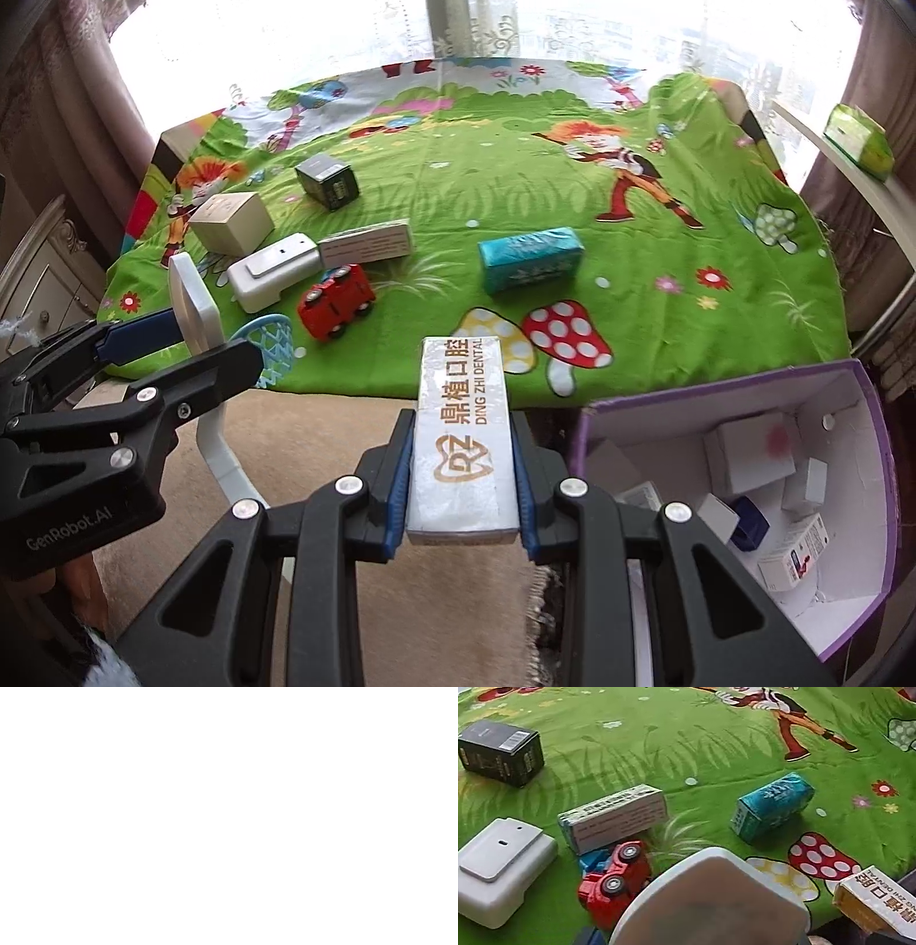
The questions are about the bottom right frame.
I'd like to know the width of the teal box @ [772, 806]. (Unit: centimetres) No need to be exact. The teal box @ [772, 806]: about 3 cm.
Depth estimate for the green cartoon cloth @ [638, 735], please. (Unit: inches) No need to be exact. The green cartoon cloth @ [638, 735] sits about 15 in away.
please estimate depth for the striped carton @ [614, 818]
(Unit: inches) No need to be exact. 10 in.
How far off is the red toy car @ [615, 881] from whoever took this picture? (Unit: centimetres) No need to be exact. Roughly 21 cm.
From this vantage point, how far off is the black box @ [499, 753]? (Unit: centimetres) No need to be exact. Close to 28 cm.
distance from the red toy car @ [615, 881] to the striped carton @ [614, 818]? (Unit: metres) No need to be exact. Roughly 0.06 m in a straight line.
